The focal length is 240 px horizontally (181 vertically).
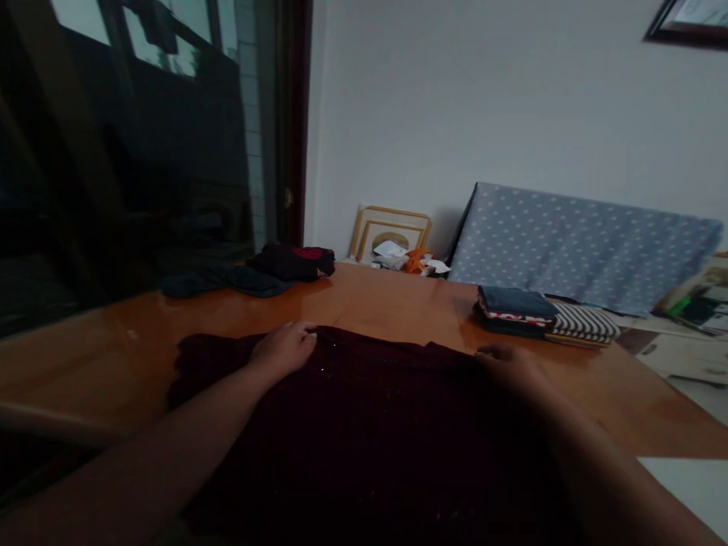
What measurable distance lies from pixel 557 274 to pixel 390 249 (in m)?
1.05

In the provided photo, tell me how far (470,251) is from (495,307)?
906 millimetres

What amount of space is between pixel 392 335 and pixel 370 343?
8.0 cm

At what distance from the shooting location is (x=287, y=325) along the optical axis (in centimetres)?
43.6

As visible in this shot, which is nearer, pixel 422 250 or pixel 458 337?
pixel 458 337

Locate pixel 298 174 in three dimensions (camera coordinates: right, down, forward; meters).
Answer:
(-0.330, -0.680, 1.347)

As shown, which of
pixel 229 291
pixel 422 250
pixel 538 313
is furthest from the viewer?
pixel 422 250

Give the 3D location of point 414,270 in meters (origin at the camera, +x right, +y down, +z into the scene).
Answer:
(0.296, -0.018, 1.384)

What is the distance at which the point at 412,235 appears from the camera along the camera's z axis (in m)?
1.53

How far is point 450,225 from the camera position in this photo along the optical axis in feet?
4.72

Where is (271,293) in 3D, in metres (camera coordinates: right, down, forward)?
(-0.238, 0.072, 0.663)

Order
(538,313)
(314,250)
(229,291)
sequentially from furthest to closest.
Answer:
(314,250) > (229,291) > (538,313)

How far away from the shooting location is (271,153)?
51.22 inches

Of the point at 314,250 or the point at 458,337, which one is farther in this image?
the point at 314,250

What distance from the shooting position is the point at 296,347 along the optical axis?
1.280 feet

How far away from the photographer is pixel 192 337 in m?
0.46

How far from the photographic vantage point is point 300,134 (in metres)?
1.25

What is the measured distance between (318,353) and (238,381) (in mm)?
145

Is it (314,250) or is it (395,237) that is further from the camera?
(395,237)

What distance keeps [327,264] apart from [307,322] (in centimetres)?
38.0

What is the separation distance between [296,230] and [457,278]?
3.395ft

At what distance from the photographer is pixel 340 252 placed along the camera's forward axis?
1.80m

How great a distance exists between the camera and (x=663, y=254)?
3.881ft
